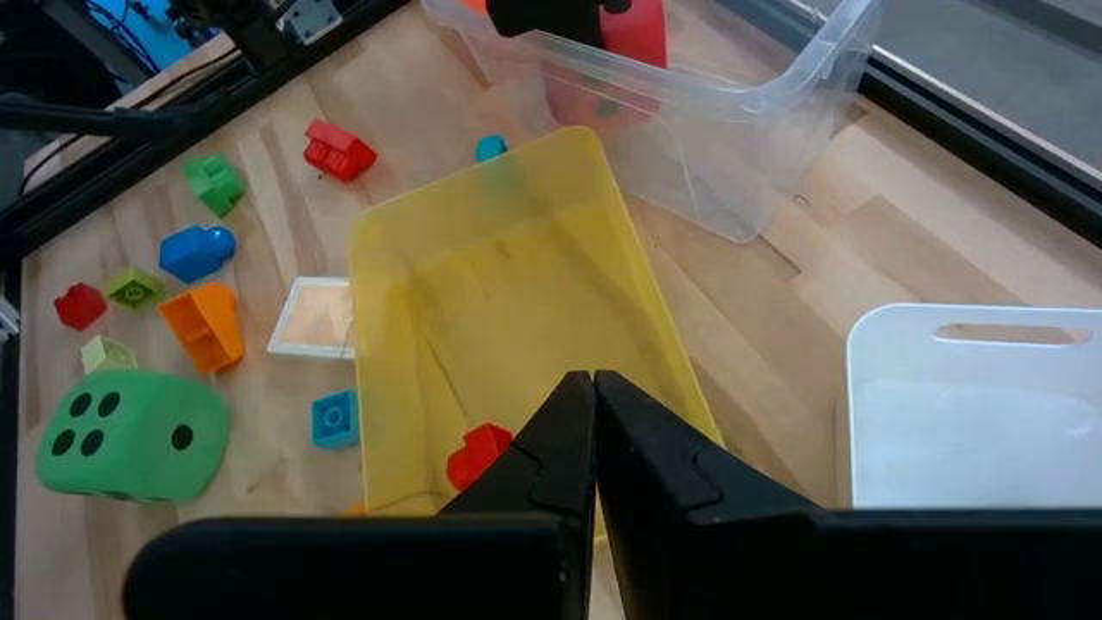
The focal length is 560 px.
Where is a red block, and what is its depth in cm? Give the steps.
Position in the image: (338, 154)
Endpoints: (311, 139), (368, 168)
Span in pixels = √((368 − 311)² + (168 − 139)²) = 64 px
Actual span ≈ 6.0 cm
Depth = focal length × actual span / span in pixels = 560 × 6.0 / 64 = 52.5 cm
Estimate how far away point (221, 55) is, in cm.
69.3
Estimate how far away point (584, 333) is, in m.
0.387
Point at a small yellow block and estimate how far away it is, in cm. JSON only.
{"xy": [105, 353], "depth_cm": 47.3}
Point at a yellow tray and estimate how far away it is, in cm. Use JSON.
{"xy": [507, 298], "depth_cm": 41.7}
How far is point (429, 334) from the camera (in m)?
0.422
